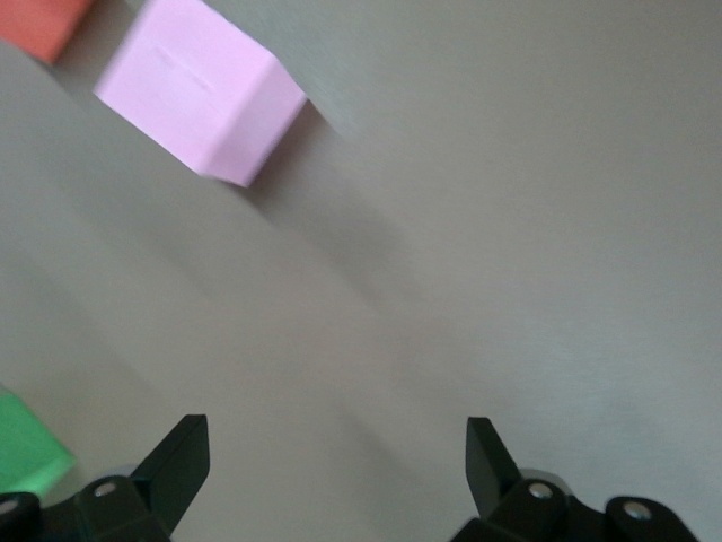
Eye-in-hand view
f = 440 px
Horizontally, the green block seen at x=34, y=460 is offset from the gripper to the left.
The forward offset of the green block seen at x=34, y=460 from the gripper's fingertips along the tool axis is 3.9 inches.
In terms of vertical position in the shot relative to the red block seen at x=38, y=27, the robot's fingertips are further down.
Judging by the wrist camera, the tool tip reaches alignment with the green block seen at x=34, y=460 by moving down.
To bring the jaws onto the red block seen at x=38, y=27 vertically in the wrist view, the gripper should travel 7.6 inches up.
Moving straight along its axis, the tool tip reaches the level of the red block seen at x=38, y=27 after 3.7 inches.
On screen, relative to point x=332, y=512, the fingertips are higher.
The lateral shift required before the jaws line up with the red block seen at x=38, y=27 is 6.7 inches to the left.
